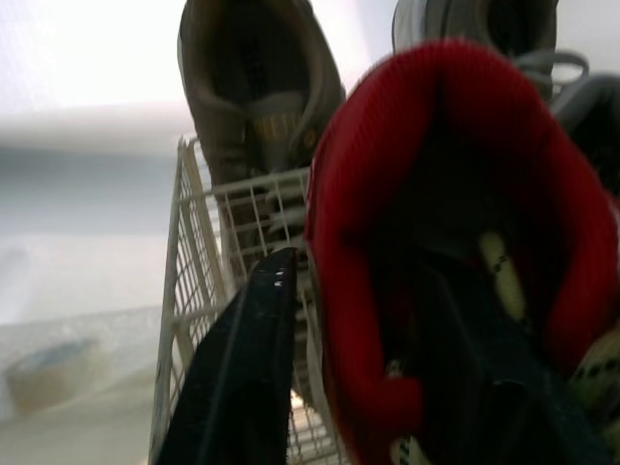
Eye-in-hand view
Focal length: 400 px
What distance is the spot at [381, 167] from the camera at?
7.7 centimetres
what is distance of the spot at [331, 212] to the camera
8.0 centimetres
What distance is the spot at [418, 55] from the camera at?
7.4 centimetres
For my depth test, please say which of the spot at [239, 367] and the spot at [405, 194] is the farther object.
The spot at [405, 194]
Measure the spot at [239, 367] to the spot at [381, 167], straight line.
4.5 centimetres
what is distance of the spot at [578, 232] to the camera
6.9 centimetres
Need depth of the spot at [605, 408] from the camera.
6.2 centimetres
